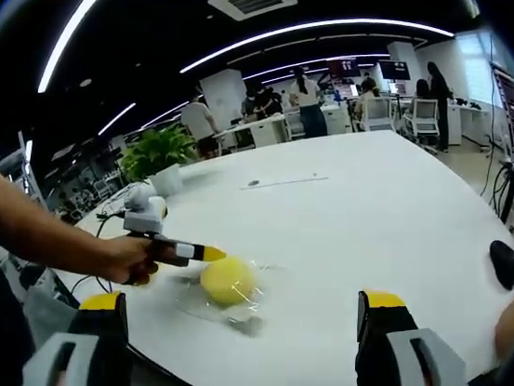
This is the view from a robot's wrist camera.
1. The yellow silicone ball at 229,280 width? A rough figure will do.
8 centimeters.
2. Which is closest to the camera between the potted plant at 160,155 and the yellow silicone ball at 229,280?
The yellow silicone ball.
3. Tell me the distance from the camera to the broad white bench at 380,212. A rough figure will do.
33 centimeters.
